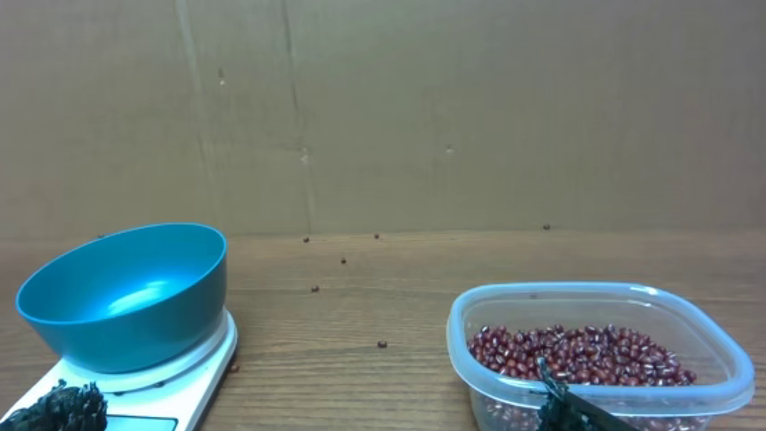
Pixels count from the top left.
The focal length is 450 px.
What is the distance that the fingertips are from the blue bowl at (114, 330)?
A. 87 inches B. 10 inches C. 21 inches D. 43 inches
B
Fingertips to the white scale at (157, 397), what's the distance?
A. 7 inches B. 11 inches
B
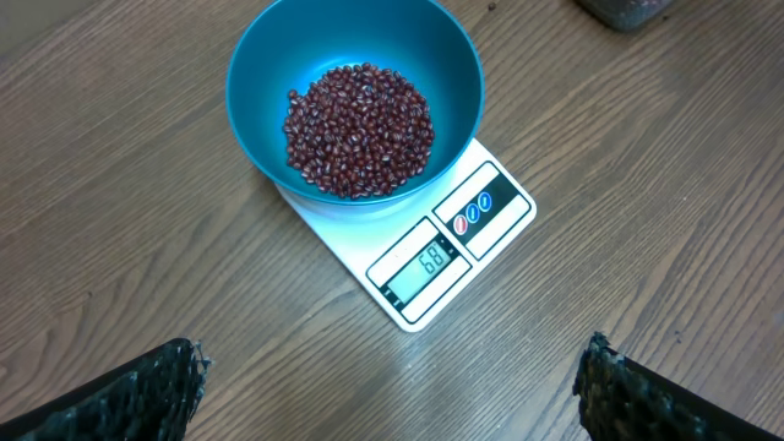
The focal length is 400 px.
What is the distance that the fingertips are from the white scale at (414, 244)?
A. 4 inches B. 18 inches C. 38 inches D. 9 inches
D
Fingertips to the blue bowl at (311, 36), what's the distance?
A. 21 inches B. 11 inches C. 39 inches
B
